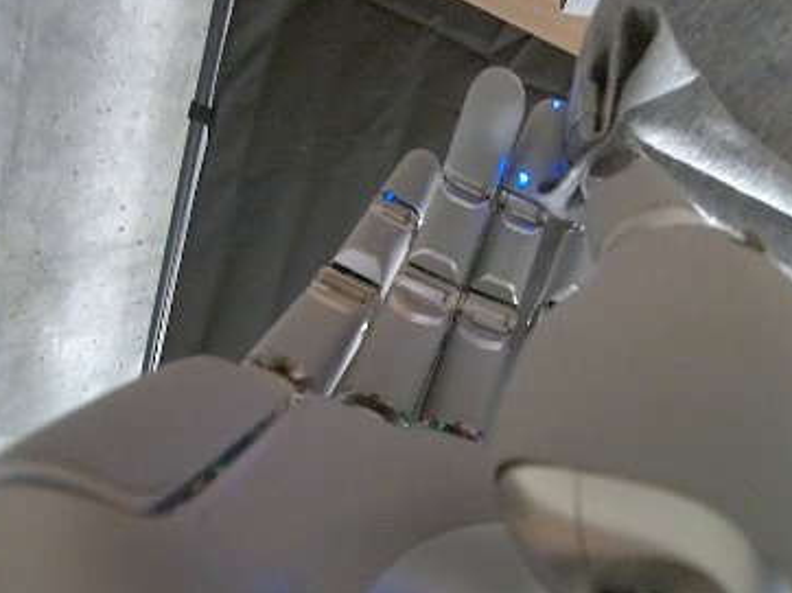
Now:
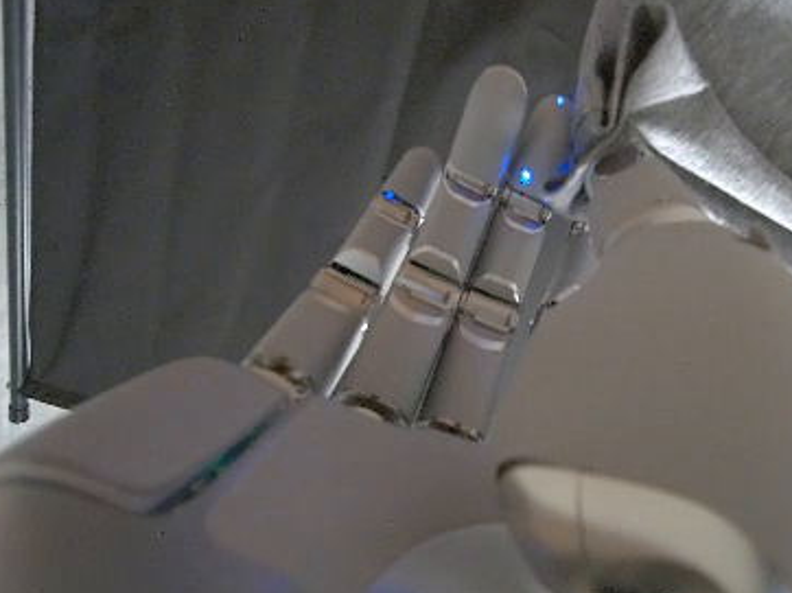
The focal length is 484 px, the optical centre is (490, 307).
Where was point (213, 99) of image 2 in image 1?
[314, 225]
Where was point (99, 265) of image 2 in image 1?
[213, 348]
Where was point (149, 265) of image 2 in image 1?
[251, 348]
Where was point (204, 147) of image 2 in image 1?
[303, 259]
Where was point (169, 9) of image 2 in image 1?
[291, 166]
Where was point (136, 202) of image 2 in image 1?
[249, 299]
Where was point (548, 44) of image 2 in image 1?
hidden
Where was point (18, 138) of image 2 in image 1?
[173, 254]
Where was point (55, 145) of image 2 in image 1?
[197, 258]
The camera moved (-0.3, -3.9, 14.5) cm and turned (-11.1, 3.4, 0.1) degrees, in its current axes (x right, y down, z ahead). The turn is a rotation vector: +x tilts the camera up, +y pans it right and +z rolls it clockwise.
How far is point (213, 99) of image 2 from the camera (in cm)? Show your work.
Same point in image 1: (314, 225)
Lens distortion: small, but non-square pixels can throw off triangulation
Depth ≈ 53.2 cm
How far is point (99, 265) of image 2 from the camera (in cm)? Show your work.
Same point in image 1: (213, 348)
Lens distortion: small
With the camera's turn undone = (213, 348) rotated by (11.1, -3.4, -0.1) degrees = (173, 254)
Shift in x = 173 - 99 = 74 px
Pixels from centre = 173 - 490 = -317 px
Depth = (focal length · move right - pixels from centre · move ahead) / shift = (484 · (-0.3) - (-317) · 14.5) / 74 = (-145.2 - (-4596.5)) / 74 = 4451.3 / 74 = 60.2 cm
